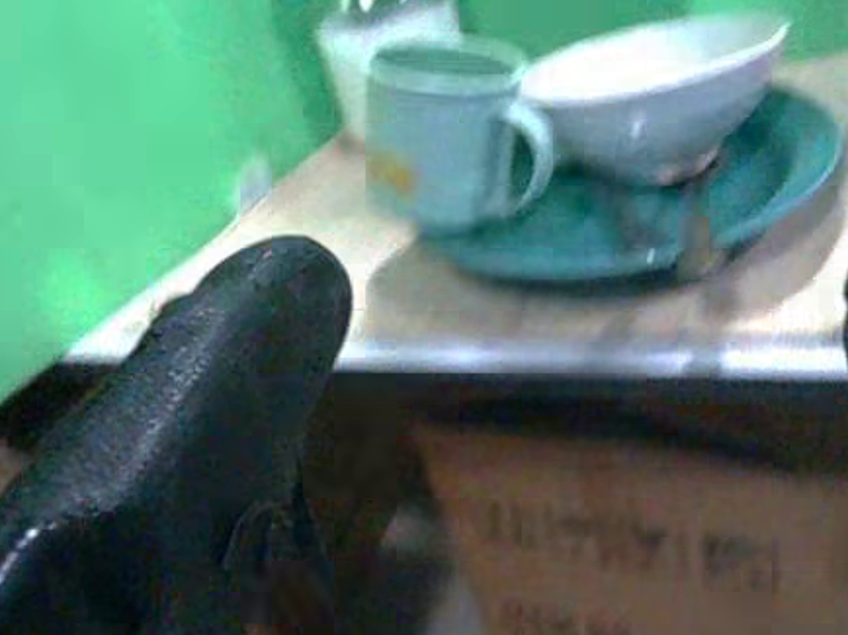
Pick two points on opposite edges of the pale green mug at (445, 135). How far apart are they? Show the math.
True span ≈ 8.4 cm
Edge pixels: (368, 140), (549, 129)
Span in the image = sqrt((549 - 368)^2 + (140 - 129)^2) = 181 px
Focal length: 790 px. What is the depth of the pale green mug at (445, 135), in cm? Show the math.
Depth = focal length * true span / span in the image = 790 * 8.4 / 181 = 36.7 cm
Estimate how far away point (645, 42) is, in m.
0.48
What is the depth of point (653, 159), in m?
0.39
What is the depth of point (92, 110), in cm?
43.2
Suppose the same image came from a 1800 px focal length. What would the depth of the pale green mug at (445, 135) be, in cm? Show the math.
Depth = focal length * true span / span in the image = 1800 * 8.4 / 181 = 83.5 cm
